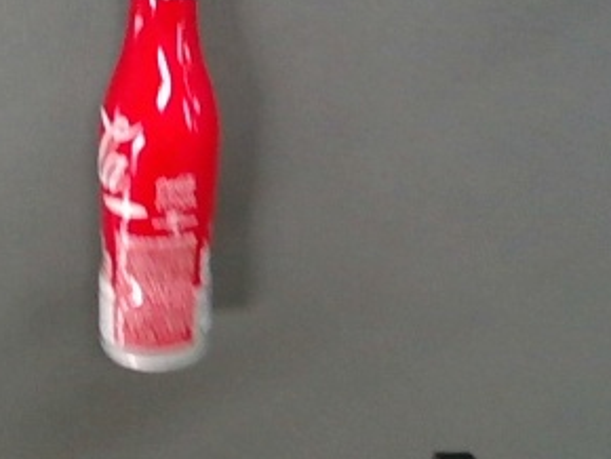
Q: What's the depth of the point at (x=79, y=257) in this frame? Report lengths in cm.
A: 38.1 centimeters.
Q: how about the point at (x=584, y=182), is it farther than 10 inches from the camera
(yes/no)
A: Yes.
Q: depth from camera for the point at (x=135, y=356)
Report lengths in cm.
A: 36.1 centimeters.
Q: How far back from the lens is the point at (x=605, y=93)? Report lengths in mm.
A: 380 millimeters.
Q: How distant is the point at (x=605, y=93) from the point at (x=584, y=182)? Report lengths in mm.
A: 43 millimeters.
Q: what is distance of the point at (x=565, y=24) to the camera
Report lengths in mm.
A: 366 millimeters.
